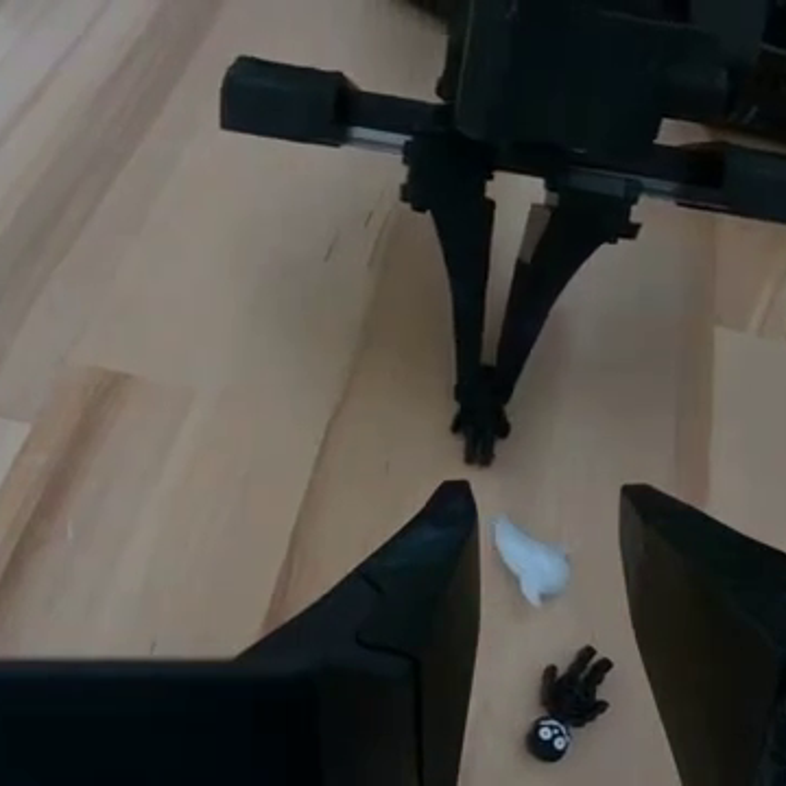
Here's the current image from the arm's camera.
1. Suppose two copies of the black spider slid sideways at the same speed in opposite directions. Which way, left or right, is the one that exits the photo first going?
Right.
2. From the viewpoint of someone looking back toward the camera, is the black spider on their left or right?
Left.
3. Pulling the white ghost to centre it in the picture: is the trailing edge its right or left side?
Right.
